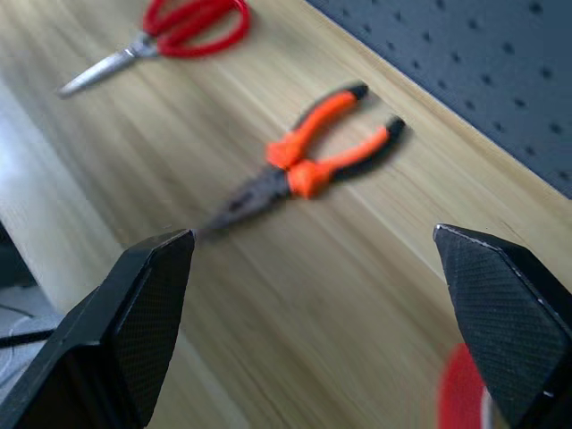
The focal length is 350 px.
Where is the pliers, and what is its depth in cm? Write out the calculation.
Pixel: (290, 174)
Edges: (270, 144), (315, 195)
Apparent span = sqrt((315 - 270)^2 + (195 - 144)^2) = 68 px
Physical span: about 4.7 cm
Depth = focal length * physical span / apparent span = 350 * 4.7 / 68 = 24.2 cm
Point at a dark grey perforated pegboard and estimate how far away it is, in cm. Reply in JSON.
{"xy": [493, 58], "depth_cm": 21.4}
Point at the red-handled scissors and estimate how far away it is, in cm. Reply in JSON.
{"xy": [172, 29], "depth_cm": 29.3}
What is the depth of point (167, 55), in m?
0.282
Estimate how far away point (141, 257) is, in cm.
7.4
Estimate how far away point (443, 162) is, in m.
0.235
